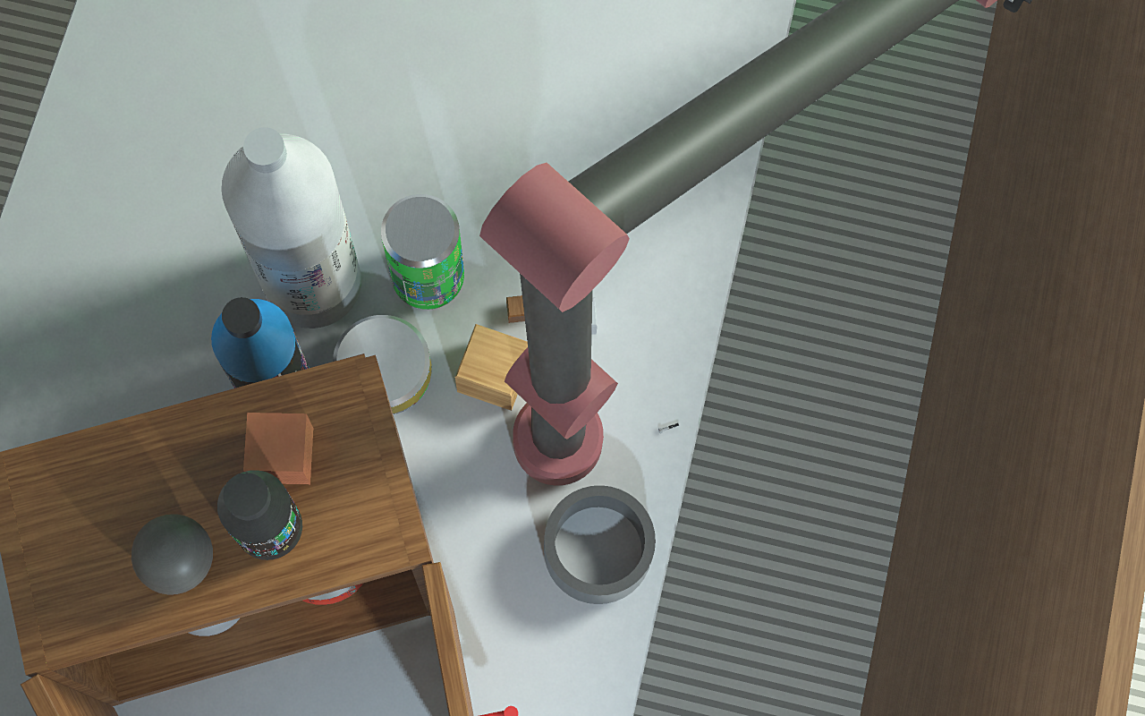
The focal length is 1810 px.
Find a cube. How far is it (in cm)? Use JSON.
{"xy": [489, 366], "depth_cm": 156.5}
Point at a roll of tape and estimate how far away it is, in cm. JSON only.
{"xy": [611, 502], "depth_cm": 155.7}
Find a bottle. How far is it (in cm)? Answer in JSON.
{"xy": [292, 226], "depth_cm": 139.6}
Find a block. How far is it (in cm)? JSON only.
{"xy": [515, 309], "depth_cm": 161.3}
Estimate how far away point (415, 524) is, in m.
1.324
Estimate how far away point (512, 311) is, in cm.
161.3
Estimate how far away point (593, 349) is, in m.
1.624
